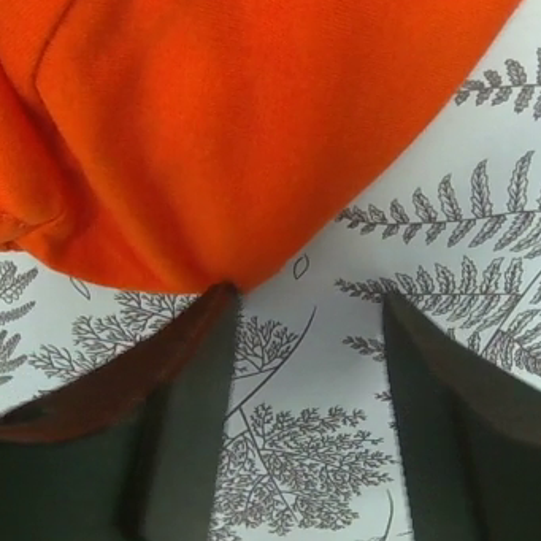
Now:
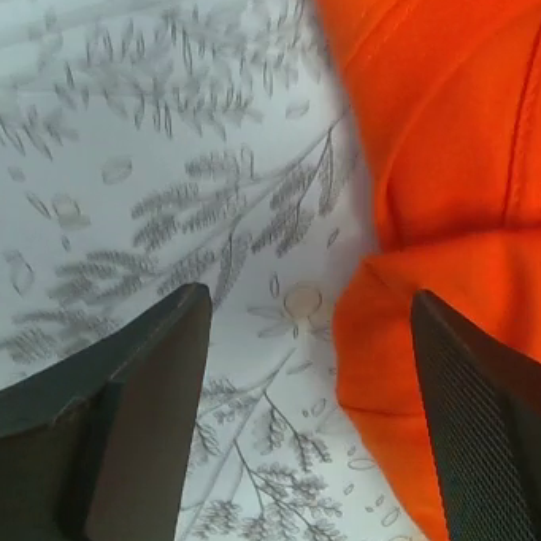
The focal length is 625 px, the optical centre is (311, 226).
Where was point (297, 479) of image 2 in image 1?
out of view
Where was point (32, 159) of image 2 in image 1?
out of view
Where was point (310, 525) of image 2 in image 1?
out of view
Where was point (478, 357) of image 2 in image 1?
on the gripper
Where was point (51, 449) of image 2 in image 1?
on the gripper
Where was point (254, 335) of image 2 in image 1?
out of view
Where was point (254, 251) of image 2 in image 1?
out of view
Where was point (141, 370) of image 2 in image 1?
on the gripper
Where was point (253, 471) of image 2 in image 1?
out of view
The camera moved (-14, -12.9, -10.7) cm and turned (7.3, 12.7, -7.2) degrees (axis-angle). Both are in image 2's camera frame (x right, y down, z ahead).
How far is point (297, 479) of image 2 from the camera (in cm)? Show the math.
In image 1: out of view, so can't triangulate
Depth by eye ≈ 20.2 cm
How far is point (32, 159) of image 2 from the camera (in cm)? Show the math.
In image 1: out of view, so can't triangulate
Depth by eye ≈ 15.1 cm
